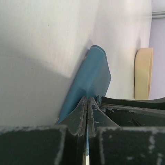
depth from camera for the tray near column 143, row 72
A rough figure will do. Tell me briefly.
Estimated at 426mm.
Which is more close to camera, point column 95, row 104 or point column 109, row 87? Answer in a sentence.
That's point column 95, row 104.
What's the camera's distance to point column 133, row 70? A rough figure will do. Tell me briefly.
Looks like 434mm.
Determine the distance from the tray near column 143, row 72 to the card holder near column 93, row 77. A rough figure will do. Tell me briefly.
Close to 323mm.
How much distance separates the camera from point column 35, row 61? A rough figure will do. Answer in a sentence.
The camera is 103mm from point column 35, row 61.
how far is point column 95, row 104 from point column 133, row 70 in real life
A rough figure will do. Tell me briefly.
Approximately 348mm.
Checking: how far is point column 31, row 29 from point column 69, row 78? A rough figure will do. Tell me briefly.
Somewhere around 59mm.
